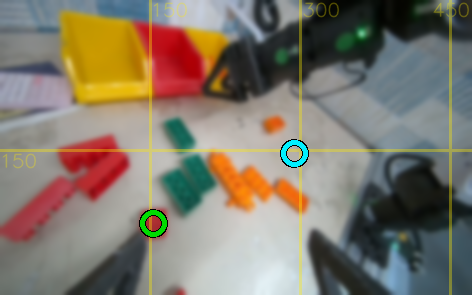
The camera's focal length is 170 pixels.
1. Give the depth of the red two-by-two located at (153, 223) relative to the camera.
21.5 cm
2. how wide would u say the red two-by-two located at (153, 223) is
3.2 cm
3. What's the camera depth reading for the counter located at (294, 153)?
41.4 cm
